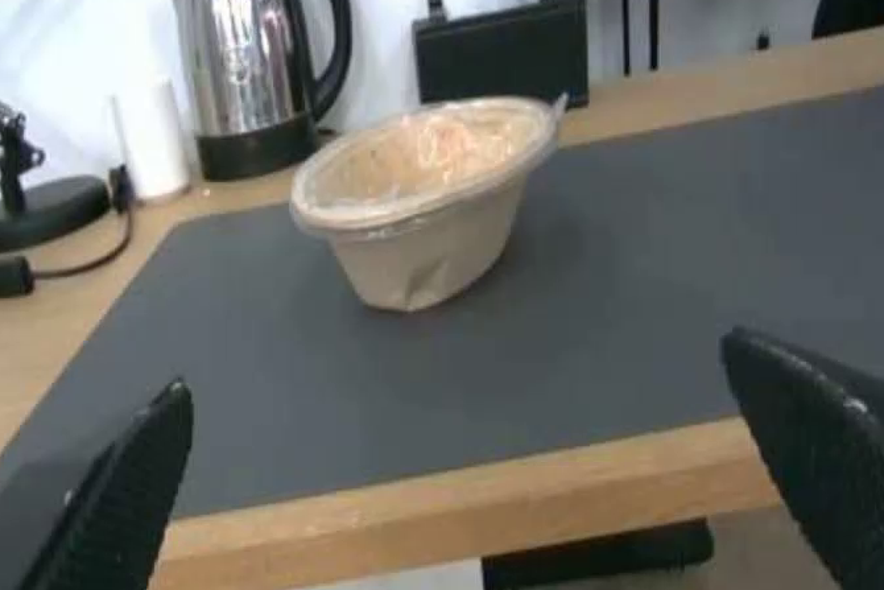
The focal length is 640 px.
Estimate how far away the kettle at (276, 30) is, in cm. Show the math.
Physical span ≈ 20.0 cm
Opposite edges: (179, 41), (350, 22)
Span in pixels = √((350 − 179)² + (41 − 22)²) = 172 px
Distance = focal length × physical span ÷ span in pixels = 640 × 20.0 ÷ 172 = 74.4 cm
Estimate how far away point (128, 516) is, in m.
0.094
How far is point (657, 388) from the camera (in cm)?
27.2
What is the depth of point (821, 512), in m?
0.097
